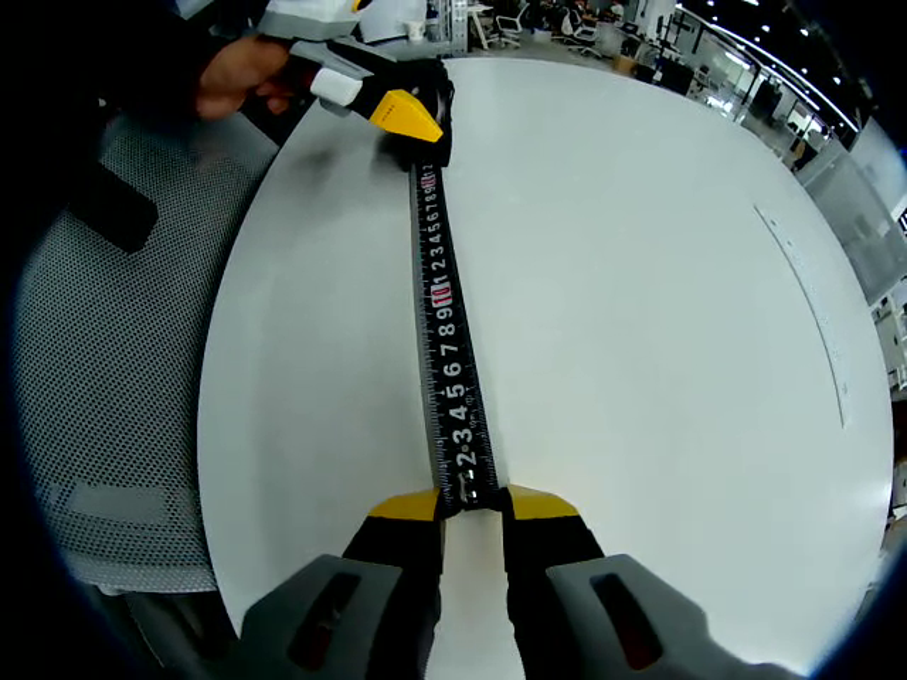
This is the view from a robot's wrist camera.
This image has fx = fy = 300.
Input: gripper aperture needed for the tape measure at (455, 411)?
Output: 0.023 m
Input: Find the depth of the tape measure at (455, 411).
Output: 0.126 m
